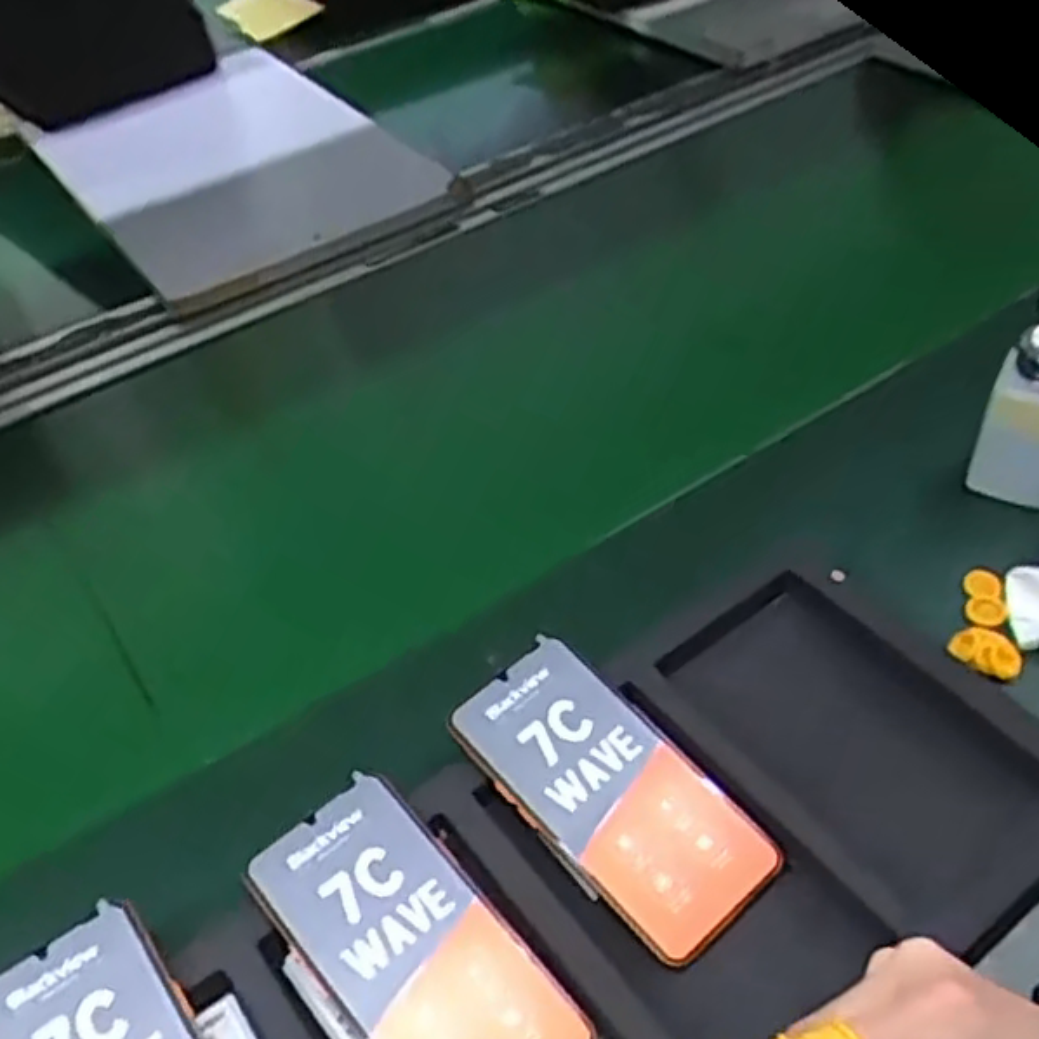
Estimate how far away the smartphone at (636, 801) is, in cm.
50.5
